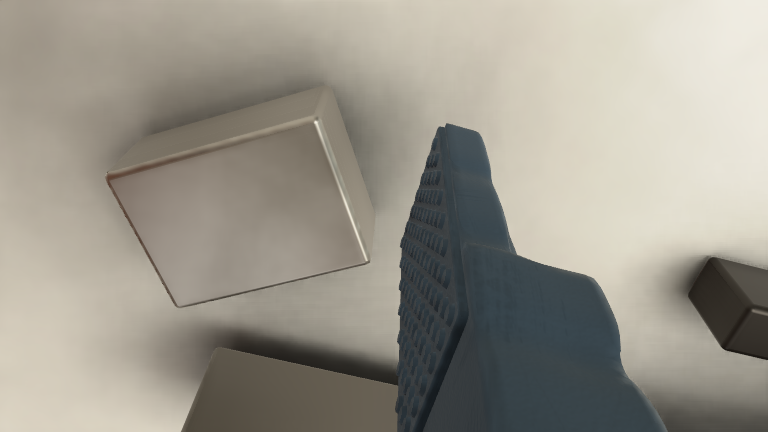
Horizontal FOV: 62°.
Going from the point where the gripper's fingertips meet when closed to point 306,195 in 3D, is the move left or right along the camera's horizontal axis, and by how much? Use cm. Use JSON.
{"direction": "left", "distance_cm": 2.7}

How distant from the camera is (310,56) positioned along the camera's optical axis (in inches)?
6.88

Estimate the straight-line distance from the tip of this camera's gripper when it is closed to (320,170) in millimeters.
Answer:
29

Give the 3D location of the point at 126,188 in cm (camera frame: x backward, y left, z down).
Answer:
(-16.4, 6.7, -0.7)

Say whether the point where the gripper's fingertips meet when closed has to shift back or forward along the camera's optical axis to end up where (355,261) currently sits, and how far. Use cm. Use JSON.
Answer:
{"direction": "forward", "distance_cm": 2.8}

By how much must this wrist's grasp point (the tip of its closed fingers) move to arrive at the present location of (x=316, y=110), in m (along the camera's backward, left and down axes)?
(-0.013, 0.024, -0.019)

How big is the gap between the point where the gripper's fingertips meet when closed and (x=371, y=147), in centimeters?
4.6

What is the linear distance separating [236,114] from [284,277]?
0.05 metres

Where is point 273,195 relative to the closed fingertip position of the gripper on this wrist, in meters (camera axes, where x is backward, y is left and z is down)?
(-0.020, 0.036, 0.002)

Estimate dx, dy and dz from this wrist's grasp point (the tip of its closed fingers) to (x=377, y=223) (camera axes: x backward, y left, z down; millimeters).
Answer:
(-55, 9, 9)

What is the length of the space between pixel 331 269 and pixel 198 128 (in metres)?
0.05

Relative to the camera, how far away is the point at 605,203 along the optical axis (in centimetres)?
19.3

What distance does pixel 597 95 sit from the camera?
0.18m

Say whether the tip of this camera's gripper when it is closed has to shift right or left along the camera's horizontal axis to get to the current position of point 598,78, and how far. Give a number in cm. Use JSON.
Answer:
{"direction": "right", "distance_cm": 5.2}

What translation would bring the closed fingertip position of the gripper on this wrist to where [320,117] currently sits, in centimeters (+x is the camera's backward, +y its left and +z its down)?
(-1.1, 2.3, -1.7)

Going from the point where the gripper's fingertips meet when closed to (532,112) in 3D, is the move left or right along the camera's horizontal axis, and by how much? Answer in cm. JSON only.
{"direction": "right", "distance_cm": 3.5}

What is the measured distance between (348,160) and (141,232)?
0.194 feet

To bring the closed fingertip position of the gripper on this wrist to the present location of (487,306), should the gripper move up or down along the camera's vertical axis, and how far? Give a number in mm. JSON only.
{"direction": "down", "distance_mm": 18}

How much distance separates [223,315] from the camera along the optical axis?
21.8 cm

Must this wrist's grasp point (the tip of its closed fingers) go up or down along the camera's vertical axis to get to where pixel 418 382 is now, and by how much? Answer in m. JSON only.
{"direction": "down", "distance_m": 0.030}
